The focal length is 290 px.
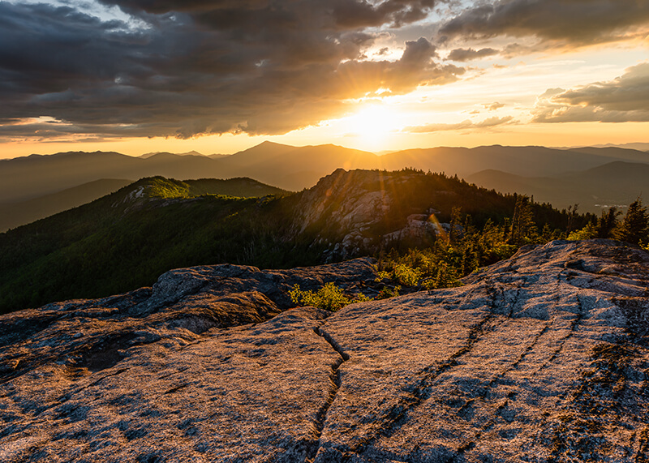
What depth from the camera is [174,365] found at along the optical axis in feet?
34.3

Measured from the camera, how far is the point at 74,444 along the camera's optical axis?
277 inches

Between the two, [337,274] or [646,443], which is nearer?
[646,443]

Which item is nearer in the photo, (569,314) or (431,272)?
(569,314)

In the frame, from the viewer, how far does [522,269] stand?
49.2ft

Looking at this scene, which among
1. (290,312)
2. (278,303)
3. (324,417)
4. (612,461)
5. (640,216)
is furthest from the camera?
(640,216)

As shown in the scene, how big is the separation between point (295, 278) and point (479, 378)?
1527 centimetres

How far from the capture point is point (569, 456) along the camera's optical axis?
5012 mm

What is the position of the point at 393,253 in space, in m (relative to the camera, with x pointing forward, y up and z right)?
(42.00, -3.17, 10.04)

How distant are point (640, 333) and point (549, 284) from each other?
4.32 meters

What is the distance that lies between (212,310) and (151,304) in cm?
460

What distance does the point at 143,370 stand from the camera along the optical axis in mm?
10336

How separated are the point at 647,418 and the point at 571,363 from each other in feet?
5.66

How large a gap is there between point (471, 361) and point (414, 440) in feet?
11.5

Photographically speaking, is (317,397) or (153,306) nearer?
(317,397)

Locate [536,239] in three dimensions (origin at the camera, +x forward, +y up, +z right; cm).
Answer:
(2903, -81, 2122)

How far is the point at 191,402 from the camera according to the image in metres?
8.10

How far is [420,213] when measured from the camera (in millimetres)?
64062

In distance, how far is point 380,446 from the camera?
19.5 ft

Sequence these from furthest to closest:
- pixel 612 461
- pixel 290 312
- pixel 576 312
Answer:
pixel 290 312
pixel 576 312
pixel 612 461

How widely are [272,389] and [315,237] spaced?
6860 centimetres

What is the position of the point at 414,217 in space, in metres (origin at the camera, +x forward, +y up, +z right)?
(62.38, 2.96, 19.44)

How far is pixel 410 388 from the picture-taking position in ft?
24.8
